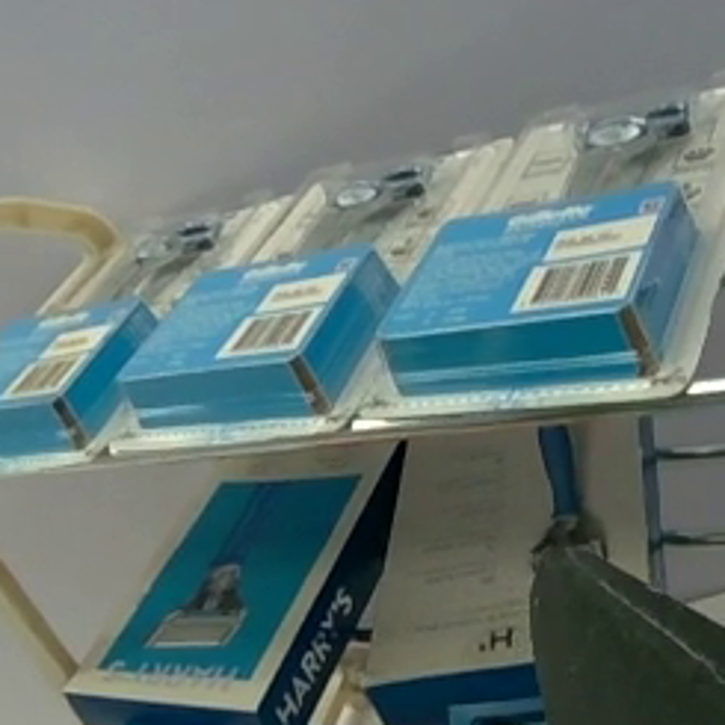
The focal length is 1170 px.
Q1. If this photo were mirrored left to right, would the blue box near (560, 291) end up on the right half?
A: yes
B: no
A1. B

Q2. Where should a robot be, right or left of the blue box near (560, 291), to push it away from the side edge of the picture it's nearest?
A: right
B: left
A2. A

